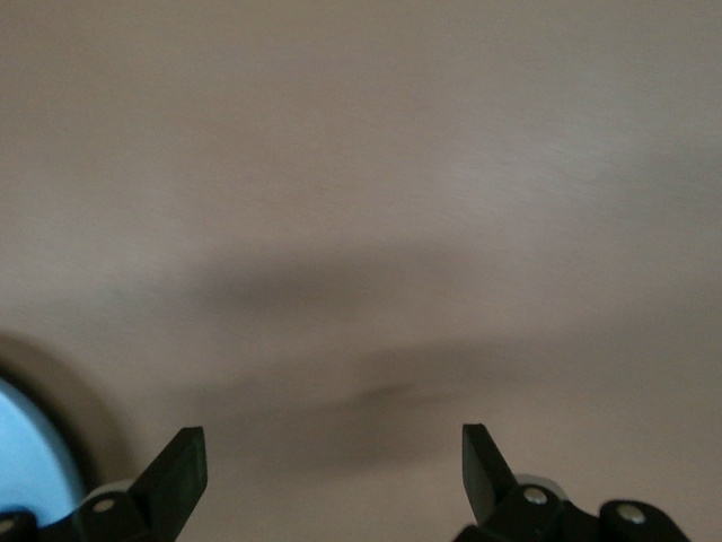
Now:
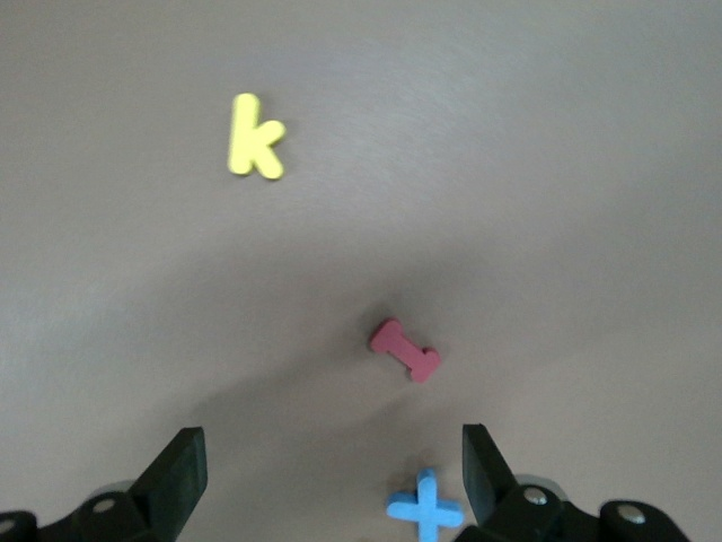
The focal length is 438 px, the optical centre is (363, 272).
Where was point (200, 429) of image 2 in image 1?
on the gripper
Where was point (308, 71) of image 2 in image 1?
out of view
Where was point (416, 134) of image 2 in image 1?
out of view
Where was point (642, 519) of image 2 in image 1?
on the gripper
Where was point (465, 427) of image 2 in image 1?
on the gripper
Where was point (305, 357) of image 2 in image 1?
out of view
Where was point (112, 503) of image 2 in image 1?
on the gripper
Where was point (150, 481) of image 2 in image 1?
on the gripper
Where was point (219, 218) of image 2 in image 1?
out of view
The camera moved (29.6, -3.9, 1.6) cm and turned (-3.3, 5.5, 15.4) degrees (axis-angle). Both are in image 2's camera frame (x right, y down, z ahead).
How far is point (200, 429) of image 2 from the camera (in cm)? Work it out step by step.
Same point in image 1: it moves with the camera, so can't triangulate
Estimated depth ≈ 14.6 cm
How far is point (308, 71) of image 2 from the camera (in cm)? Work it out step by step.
Same point in image 1: out of view, so can't triangulate
Estimated depth ≈ 18.8 cm
